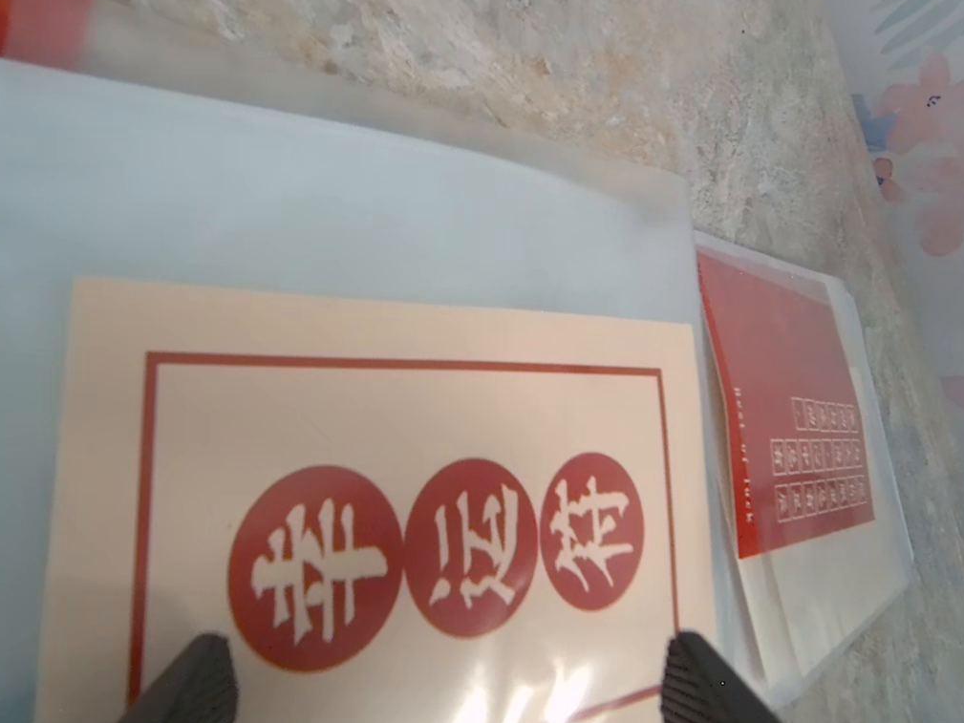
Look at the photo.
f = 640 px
In this image, is the red card at (792, 404) less than 300 mm from the tips of the fingers? -> Yes
Relative to the gripper, is the whitish-backed card at (397, 491) on the left? -> Yes
